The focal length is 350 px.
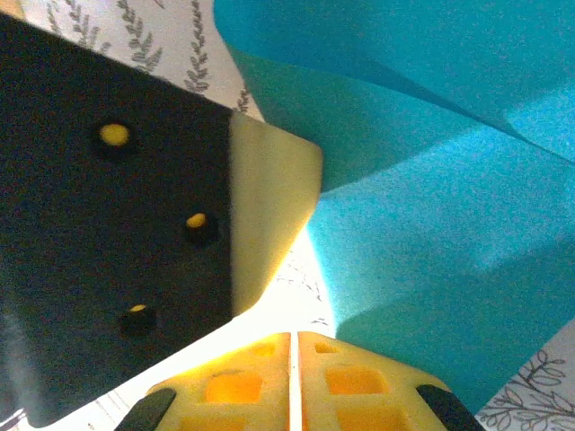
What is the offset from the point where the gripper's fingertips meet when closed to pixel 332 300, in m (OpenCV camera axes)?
(0.011, -0.012, 0.004)

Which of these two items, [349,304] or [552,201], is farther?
[349,304]

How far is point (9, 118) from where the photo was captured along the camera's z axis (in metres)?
0.04

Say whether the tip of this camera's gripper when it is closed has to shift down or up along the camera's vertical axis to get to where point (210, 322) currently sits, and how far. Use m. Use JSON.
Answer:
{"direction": "up", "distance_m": 0.017}

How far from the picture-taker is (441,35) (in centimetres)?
6.3

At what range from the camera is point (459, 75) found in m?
0.06

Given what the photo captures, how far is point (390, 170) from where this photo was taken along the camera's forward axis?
7.5cm

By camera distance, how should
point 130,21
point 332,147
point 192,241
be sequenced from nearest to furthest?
point 192,241, point 332,147, point 130,21

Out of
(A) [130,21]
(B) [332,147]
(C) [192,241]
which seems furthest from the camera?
(A) [130,21]

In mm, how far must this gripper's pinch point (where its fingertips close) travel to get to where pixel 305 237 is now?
30

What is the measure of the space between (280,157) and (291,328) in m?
0.07

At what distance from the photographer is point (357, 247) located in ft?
0.28

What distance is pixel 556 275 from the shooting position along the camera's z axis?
0.06m

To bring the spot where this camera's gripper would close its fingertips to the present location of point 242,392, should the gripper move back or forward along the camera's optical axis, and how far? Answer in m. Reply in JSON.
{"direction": "back", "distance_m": 0.021}

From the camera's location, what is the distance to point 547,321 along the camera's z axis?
0.07m

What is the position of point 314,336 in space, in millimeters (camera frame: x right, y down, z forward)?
(6, 29, 85)

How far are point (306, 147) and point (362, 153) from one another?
0.045ft

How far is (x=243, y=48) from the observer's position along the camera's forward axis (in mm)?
88

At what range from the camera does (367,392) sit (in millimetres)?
72

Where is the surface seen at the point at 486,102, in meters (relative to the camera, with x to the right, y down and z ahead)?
(0.035, -0.020, 0.061)

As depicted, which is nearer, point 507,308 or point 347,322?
point 507,308

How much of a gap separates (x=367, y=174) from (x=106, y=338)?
2.32 inches

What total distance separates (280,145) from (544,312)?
0.06m

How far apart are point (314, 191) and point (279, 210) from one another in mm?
19

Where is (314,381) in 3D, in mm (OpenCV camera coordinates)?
(5, 31, 65)

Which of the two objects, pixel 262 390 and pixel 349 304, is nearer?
pixel 262 390

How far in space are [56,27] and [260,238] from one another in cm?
14.7
